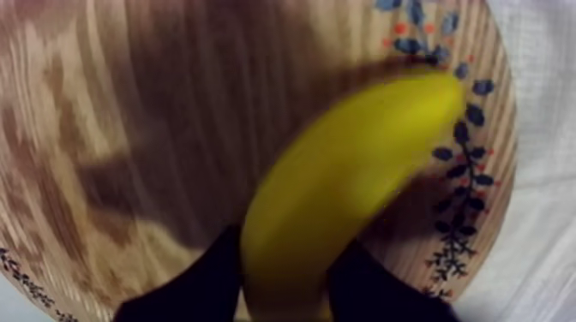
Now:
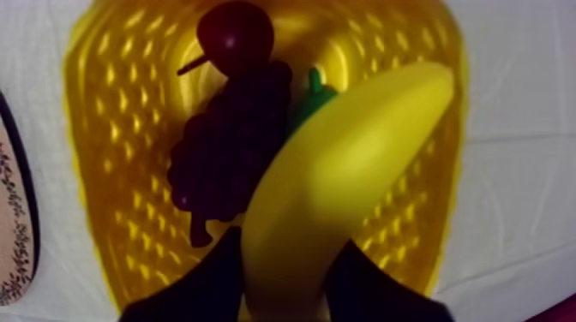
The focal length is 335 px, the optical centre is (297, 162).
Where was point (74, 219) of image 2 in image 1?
[519, 256]
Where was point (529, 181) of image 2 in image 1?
out of view
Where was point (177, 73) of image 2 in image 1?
out of view
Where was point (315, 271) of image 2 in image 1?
on the gripper
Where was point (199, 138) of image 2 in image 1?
out of view
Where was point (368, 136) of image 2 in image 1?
moved
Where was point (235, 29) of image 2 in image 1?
out of view
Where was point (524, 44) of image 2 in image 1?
out of view
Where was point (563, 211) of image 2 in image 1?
out of view
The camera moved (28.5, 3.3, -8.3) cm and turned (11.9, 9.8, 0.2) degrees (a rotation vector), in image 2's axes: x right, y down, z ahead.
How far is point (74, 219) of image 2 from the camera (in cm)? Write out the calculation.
Match in image 1: (519, 256)
Lens distortion: too large to triangulate
Estimated depth: about 23.4 cm
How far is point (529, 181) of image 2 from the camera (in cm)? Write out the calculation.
Match in image 1: out of view, so can't triangulate
Estimated depth: about 29.0 cm
